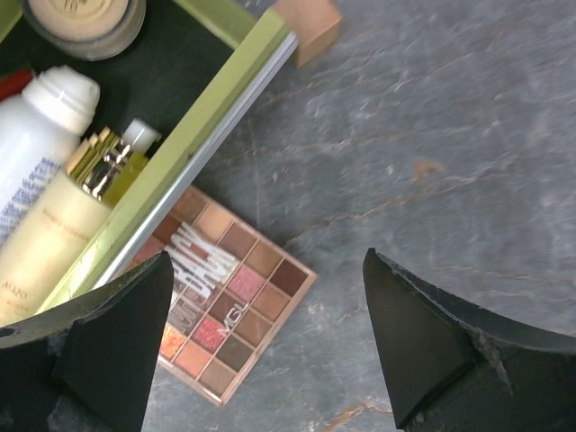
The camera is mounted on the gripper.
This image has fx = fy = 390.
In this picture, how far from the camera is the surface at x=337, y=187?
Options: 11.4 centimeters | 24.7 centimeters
24.7 centimeters
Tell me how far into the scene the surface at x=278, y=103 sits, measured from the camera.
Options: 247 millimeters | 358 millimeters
247 millimeters
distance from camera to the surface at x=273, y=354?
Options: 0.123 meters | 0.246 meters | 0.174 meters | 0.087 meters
0.246 meters
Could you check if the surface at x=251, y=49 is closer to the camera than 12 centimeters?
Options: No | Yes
No
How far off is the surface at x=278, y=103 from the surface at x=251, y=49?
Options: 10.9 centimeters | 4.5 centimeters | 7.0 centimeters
7.0 centimeters
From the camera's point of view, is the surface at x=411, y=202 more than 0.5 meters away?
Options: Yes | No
No
